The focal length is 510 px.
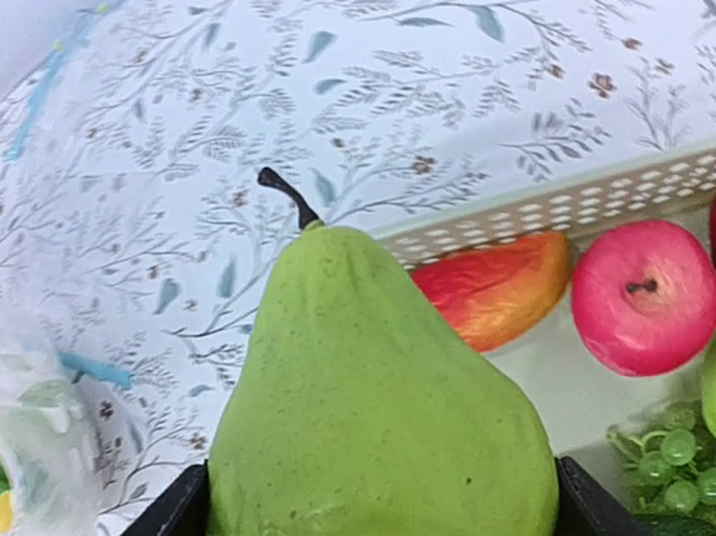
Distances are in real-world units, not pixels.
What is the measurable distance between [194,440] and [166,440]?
0.029m

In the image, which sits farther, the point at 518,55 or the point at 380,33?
the point at 380,33

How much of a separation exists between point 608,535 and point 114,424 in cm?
40.9

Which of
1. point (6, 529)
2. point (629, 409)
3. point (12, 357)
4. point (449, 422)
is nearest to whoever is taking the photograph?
point (449, 422)

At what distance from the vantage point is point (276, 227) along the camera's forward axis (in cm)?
34.7

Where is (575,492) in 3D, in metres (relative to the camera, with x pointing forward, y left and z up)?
(0.076, -0.037, -0.039)

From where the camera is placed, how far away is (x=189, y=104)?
1.312 ft

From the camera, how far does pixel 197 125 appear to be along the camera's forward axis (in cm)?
39.1

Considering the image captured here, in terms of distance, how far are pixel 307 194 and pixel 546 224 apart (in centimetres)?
16.7

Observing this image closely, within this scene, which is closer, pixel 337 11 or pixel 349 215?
pixel 349 215

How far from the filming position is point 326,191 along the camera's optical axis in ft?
1.105

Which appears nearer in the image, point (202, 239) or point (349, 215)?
point (349, 215)

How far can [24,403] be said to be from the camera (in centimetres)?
30.1

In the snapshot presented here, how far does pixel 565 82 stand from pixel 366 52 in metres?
0.143

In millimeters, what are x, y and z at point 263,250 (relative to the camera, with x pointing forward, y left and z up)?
(348, 66, 12)

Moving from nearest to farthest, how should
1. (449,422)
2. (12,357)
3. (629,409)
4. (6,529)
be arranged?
(449,422) → (629,409) → (6,529) → (12,357)

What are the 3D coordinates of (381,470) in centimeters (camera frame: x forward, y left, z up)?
(7.0, -0.3, -3.0)

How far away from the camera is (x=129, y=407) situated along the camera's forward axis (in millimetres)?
376

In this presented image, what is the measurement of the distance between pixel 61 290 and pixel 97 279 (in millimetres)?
56

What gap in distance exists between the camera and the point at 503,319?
0.784ft

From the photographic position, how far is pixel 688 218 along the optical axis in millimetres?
241

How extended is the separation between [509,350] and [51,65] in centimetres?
59.4

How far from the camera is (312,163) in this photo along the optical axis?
1.130 ft
